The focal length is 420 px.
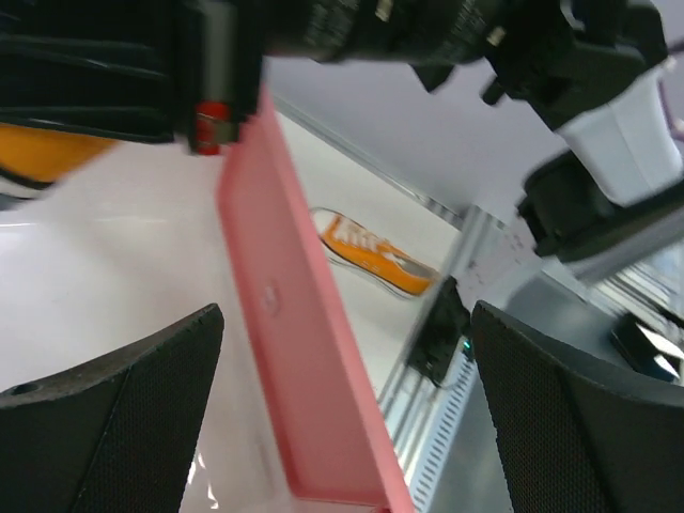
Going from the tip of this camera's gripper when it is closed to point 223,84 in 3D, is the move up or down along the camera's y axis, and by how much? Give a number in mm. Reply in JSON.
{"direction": "up", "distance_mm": 70}

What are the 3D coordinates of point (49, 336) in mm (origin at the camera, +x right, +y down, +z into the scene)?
(-215, 57, 298)

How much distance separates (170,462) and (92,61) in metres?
0.12

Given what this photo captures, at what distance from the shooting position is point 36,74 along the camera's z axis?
0.396 feet

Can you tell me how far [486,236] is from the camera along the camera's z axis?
878 millimetres

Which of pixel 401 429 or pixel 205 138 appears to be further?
pixel 401 429

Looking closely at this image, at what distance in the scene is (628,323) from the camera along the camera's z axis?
2.845ft

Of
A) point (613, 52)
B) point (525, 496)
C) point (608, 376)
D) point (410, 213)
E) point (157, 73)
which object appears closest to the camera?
point (608, 376)

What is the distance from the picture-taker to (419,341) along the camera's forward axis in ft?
2.32

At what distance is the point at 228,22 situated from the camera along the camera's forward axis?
0.11m

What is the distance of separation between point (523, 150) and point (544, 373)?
777 millimetres

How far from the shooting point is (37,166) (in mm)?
144

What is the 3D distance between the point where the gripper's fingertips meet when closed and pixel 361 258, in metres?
0.56

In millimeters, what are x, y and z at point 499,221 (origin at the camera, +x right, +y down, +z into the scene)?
(330, -78, 911)

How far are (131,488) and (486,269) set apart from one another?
0.50m

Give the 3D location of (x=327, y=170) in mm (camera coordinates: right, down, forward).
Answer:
(-41, -173, 833)

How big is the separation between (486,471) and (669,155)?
0.53m

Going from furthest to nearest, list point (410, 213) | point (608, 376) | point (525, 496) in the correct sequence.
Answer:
point (410, 213)
point (525, 496)
point (608, 376)

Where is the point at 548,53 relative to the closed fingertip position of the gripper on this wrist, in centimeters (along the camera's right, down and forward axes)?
(8.1, -9.9, 1.4)

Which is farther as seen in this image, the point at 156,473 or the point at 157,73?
the point at 157,73

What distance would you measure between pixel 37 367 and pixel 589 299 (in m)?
0.94

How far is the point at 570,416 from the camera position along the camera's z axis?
0.07m

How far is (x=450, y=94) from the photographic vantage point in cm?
76.0

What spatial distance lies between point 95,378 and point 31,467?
0.02 meters

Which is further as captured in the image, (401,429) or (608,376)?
(401,429)

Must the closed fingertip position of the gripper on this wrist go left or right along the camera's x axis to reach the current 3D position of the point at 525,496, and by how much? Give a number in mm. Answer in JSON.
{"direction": "right", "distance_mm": 44}

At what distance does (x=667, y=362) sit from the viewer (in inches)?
32.89
